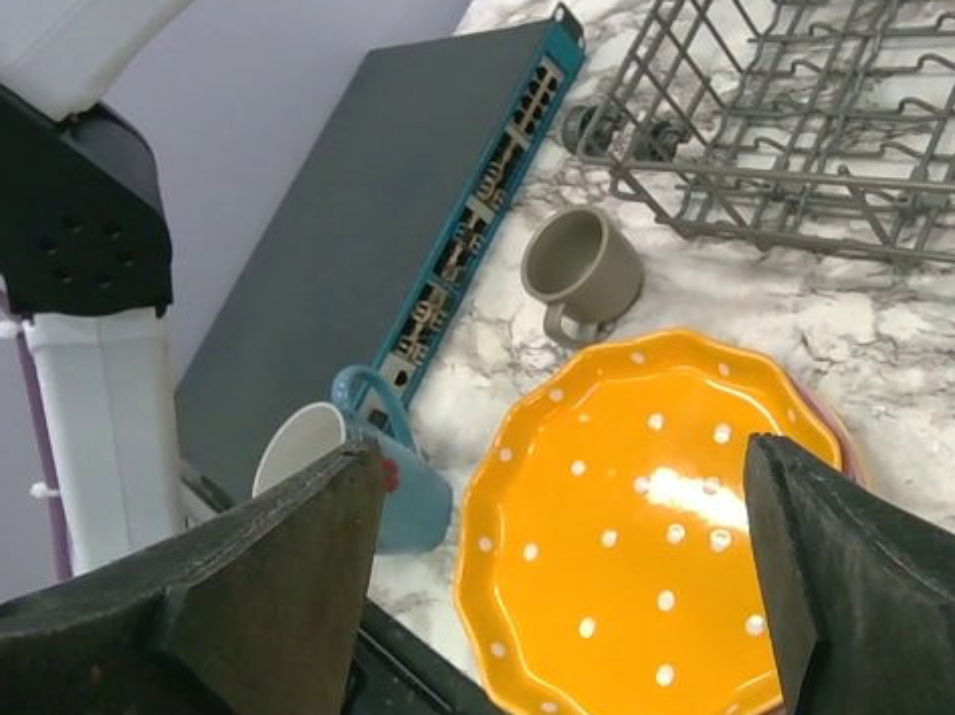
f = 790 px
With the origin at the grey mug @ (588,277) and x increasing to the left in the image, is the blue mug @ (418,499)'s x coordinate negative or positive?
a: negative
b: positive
b
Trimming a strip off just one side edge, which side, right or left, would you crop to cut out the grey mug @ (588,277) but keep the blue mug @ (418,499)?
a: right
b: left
a
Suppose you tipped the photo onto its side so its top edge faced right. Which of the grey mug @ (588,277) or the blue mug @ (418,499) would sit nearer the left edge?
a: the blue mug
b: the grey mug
a
